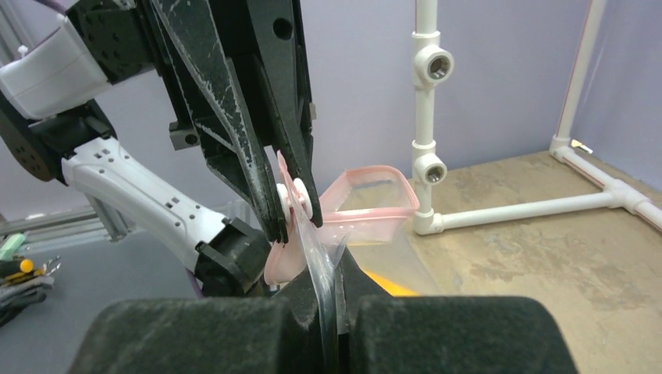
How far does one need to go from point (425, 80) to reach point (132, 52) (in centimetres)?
30.4

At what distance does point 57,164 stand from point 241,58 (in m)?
0.374

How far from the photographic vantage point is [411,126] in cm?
70.3

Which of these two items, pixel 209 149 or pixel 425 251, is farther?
pixel 425 251

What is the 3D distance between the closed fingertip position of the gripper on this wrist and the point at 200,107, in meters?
0.092

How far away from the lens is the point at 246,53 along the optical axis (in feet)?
0.470

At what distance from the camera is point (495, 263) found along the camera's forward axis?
1.694 feet

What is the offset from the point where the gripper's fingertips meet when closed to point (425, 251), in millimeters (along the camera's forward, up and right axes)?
(404, -71, 145)

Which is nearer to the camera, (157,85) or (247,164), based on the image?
(247,164)

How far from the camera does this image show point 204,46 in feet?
0.424

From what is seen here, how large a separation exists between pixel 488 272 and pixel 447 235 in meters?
0.094

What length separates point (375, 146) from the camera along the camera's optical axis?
2.342 feet

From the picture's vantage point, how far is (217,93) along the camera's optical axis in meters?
0.127

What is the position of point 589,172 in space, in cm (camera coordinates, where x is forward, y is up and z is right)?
(65.1, 3.7, 48.8)

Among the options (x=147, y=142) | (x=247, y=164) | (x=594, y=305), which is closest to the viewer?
(x=247, y=164)

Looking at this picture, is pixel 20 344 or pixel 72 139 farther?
pixel 20 344

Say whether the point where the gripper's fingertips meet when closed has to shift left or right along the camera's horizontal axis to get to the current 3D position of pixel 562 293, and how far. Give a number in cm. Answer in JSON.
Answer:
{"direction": "right", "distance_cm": 31.1}

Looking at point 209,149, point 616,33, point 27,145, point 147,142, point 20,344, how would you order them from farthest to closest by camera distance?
point 616,33
point 147,142
point 20,344
point 27,145
point 209,149

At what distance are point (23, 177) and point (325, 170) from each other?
660 millimetres

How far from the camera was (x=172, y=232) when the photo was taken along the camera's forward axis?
0.391 meters

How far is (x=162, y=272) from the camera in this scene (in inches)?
22.28

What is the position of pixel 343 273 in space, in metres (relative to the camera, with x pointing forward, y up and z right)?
(0.103, -0.025, 0.002)

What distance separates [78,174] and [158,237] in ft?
0.379

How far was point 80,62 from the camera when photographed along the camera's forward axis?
0.920ft

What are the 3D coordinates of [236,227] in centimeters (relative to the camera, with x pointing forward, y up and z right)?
(41.3, -4.4, -12.3)

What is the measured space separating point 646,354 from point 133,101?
81.3 centimetres

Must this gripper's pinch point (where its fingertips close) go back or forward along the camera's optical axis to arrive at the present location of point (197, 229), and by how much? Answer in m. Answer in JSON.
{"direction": "forward", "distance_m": 0.246}
